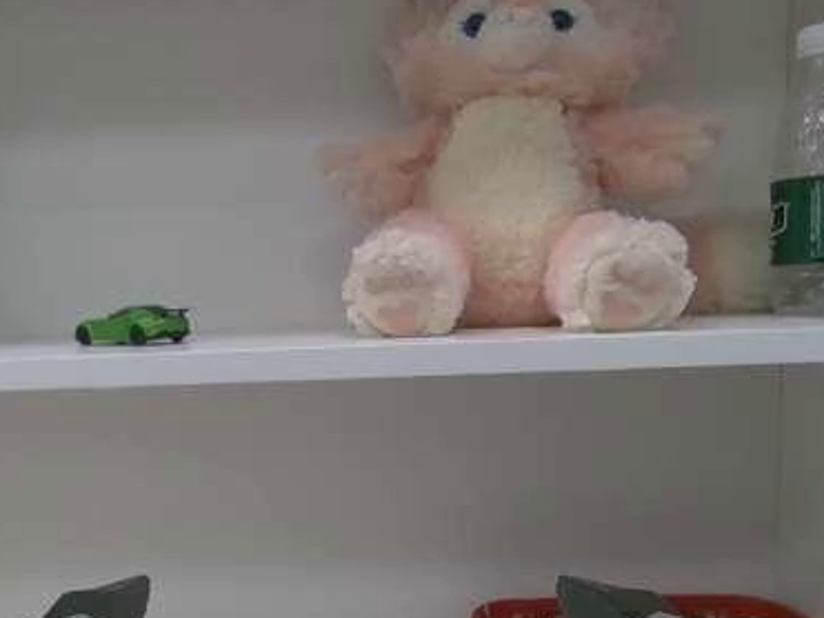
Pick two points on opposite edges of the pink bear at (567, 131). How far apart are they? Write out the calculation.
Physical size ≈ 21.4 cm
Opposite edges: (373, 137), (713, 127)
Size in pixels = √((713 - 373)² + (137 - 127)²) = 340 px
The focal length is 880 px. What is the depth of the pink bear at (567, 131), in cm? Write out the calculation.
Distance from the camera = focal length × physical size / size in pixels = 880 × 21.4 / 340 = 55.4 cm
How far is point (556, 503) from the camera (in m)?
0.708
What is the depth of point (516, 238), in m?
0.540
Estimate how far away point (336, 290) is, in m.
0.698
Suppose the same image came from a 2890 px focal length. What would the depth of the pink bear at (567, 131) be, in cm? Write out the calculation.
Distance from the camera = focal length × physical size / size in pixels = 2890 × 21.4 / 340 = 181.9 cm
